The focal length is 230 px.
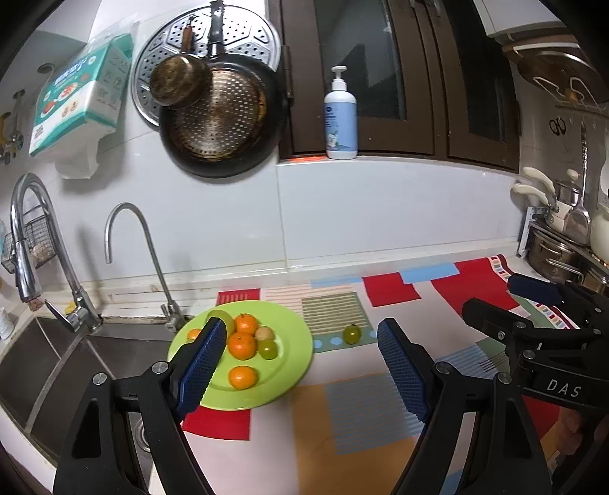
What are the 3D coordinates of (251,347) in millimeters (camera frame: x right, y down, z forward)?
(-68, 122, 300)

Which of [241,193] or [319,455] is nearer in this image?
[319,455]

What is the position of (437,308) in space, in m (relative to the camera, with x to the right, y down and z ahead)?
(0.249, 0.092, 0.371)

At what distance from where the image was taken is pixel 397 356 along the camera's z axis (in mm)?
88

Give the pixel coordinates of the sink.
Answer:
[46,366]

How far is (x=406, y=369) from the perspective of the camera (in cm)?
7.8

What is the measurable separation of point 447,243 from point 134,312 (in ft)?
2.449

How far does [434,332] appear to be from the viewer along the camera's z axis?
0.321m

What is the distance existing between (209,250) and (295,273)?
17.6cm

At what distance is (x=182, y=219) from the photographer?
403 millimetres

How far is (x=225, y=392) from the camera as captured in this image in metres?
0.245

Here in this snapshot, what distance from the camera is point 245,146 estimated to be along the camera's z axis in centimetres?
32.5

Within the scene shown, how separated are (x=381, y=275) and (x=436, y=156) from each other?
32.1 centimetres

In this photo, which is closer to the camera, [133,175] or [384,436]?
[384,436]

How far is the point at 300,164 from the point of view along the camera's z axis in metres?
0.383

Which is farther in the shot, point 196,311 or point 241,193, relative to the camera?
point 196,311

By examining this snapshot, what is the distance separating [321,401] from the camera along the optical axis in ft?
0.793

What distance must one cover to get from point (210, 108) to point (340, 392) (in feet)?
1.440
